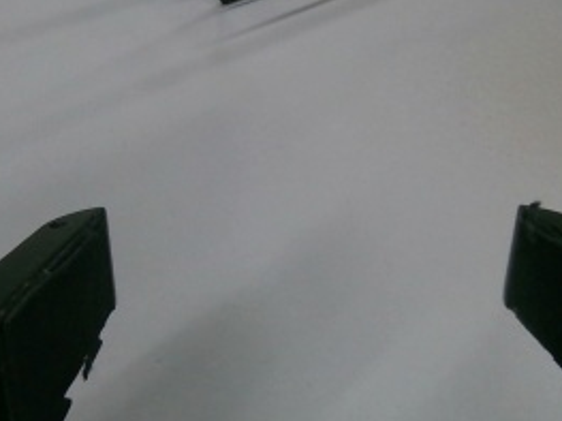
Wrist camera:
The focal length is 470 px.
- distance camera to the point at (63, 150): 17 cm
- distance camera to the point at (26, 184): 16 cm
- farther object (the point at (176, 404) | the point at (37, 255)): The point at (176, 404)
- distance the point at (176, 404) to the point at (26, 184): 9 cm
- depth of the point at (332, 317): 15 cm
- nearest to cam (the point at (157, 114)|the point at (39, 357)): The point at (39, 357)
